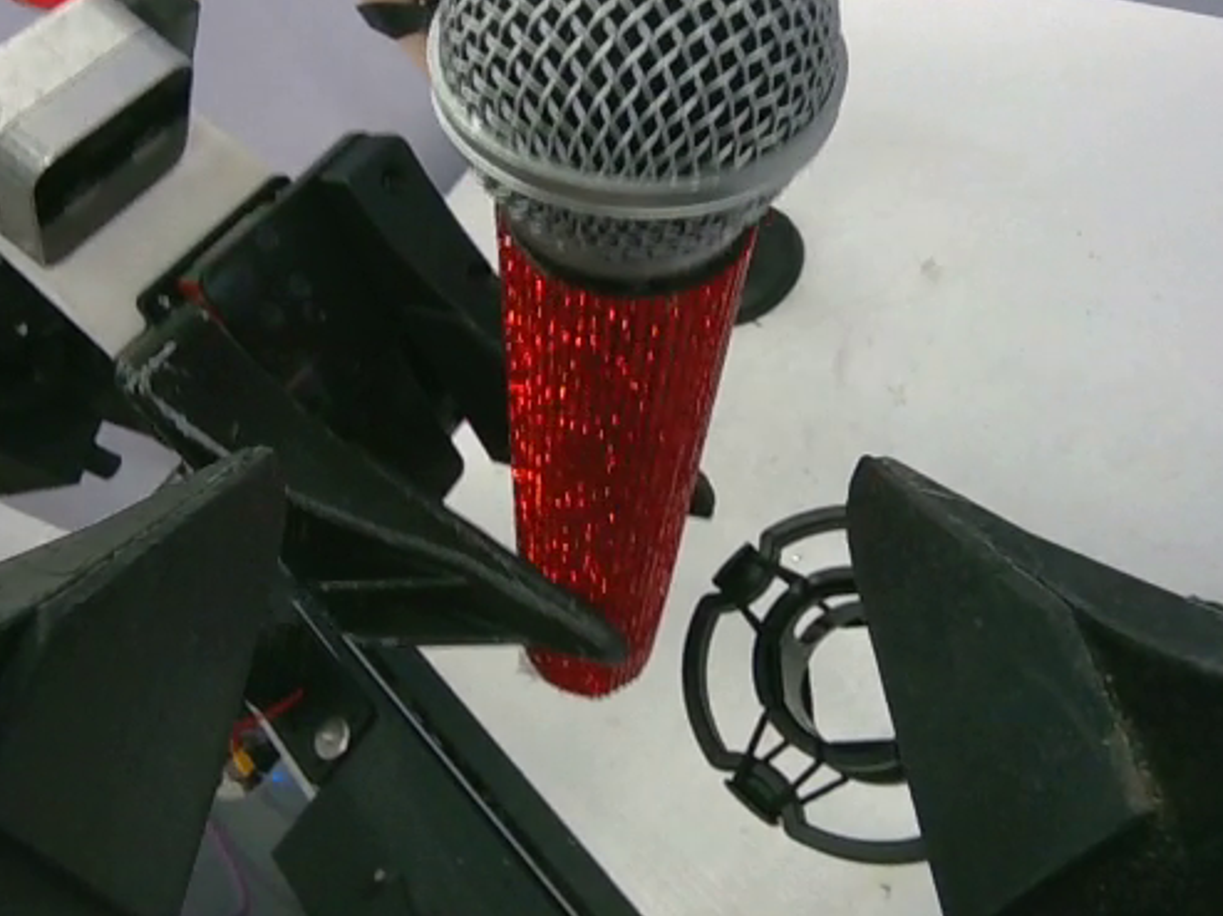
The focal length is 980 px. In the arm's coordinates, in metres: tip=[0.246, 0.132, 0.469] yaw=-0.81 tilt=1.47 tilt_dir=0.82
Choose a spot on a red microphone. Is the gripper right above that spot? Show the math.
Red microphone: pixel (636, 45)
Where the gripper would land: (1008, 833)
Gap right in the image ≈ 0.039 m (measured parallel to the ground, though from here the point appears left of the landing spot)
Gap up in the image ≈ 0.014 m
Image right, in the arm's axes = (cos(yaw), sin(yaw)) = (cos(-0.81), sin(-0.81)) = (0.689, -0.724)
Image up, in the arm's axes = (-sin(yaw), cos(yaw)) = (0.724, 0.689)
Move = gap right · image right + gap up · image up = 0.039 · (0.689, -0.724) + 0.014 · (0.724, 0.689) = (0.037, -0.019) m
Target = tip + move = (0.246, 0.132) + (0.037, -0.019) = (0.283, 0.113) m
Distance to move = √(0.037² + (-0.019)²) = 0.042 m
Lined up (within 0.02 m)? 0.042 ≥ 0.02, so no
